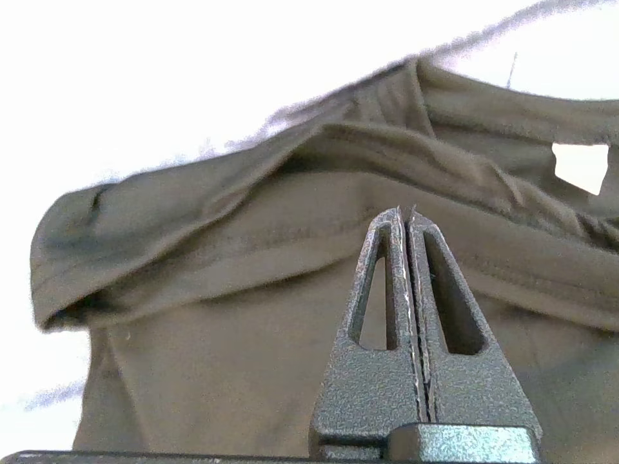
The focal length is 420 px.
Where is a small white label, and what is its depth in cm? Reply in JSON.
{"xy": [581, 165], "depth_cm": 20.4}
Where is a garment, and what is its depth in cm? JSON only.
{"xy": [195, 256], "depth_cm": 18.5}
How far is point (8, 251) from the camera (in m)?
0.207
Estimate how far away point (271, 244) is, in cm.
18.6
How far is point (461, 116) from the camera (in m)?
0.203
